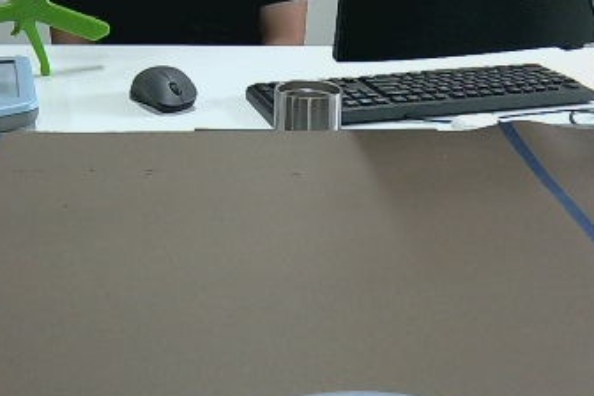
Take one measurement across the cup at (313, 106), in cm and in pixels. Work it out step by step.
Physical size ≈ 5.6 cm
Edge pixels: (274, 106), (340, 106)
Apparent size = 340 − 274 = 66 px
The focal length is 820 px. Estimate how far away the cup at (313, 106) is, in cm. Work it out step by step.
Distance = focal length × physical size / apparent size = 820 × 5.6 / 66 = 69.6 cm
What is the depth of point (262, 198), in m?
0.532
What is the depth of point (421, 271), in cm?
45.0
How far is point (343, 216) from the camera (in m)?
0.510
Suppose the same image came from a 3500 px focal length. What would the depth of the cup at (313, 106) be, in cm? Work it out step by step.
Distance = focal length × physical size / apparent size = 3500 × 5.6 / 66 = 297.0 cm
